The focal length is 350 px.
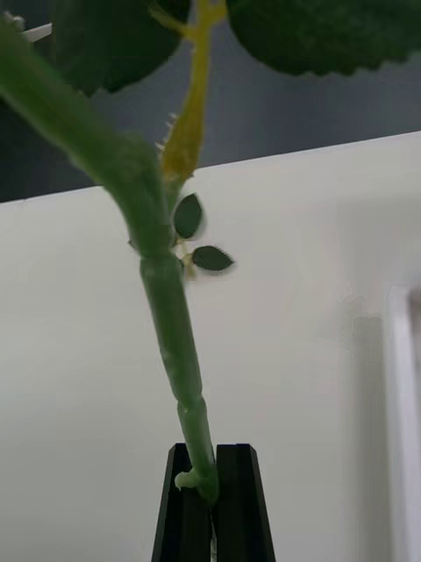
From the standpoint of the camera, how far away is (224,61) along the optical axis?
1462 millimetres

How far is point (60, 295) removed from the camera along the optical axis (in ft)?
1.336

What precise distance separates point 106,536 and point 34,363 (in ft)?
0.626

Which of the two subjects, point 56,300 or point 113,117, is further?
point 113,117

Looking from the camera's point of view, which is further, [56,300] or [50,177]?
[50,177]

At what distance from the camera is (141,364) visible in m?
0.355

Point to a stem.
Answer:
(171, 342)

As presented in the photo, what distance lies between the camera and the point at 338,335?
0.313 m

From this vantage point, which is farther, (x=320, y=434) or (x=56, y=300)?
(x=56, y=300)

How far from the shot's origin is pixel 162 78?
59.95 inches

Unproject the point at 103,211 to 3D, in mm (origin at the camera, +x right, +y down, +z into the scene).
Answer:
(-127, -88, 429)

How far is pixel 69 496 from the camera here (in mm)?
333

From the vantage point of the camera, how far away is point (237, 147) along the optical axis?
4.342 feet

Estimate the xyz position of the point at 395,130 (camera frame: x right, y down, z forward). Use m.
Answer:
(0.656, -0.527, 1.185)

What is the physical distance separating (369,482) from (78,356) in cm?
30.1

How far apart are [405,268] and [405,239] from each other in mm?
29

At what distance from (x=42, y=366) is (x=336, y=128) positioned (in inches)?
49.64

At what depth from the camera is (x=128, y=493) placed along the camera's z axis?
319 millimetres
